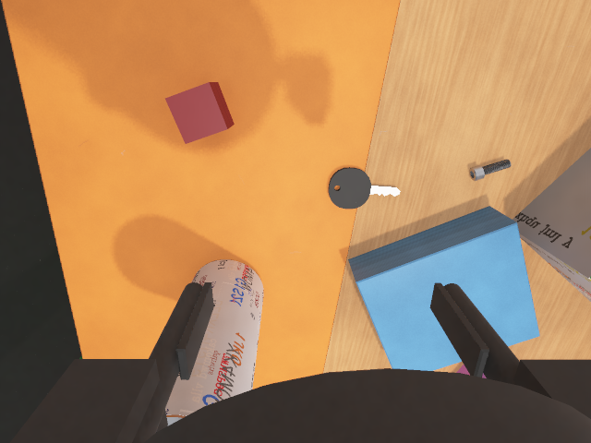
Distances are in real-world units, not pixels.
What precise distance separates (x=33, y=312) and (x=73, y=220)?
0.44 m

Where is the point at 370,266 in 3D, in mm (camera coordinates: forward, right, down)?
(232, 50, 30)

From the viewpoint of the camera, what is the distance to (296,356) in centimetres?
28.6

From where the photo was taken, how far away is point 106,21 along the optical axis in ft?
0.64

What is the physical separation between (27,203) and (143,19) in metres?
0.48

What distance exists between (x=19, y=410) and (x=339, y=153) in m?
0.64

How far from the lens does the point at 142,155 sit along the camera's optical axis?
0.732ft

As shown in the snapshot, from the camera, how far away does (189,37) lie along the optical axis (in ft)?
0.65

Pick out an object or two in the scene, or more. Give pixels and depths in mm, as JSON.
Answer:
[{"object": "block", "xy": [200, 112], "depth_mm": 189}, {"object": "box", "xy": [444, 258], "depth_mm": 217}, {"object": "bolt", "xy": [491, 168], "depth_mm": 222}, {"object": "can", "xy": [223, 340], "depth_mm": 173}, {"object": "key", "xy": [355, 188], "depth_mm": 229}]

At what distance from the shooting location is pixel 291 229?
244 millimetres

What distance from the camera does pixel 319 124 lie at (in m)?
0.22

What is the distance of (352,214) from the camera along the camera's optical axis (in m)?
0.24

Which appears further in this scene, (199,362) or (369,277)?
(369,277)

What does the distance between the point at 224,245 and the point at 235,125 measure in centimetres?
8.3

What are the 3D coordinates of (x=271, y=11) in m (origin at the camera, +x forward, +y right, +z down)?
(0.195, -0.014, -0.118)

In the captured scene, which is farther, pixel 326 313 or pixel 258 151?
pixel 326 313

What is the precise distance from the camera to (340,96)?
0.21m
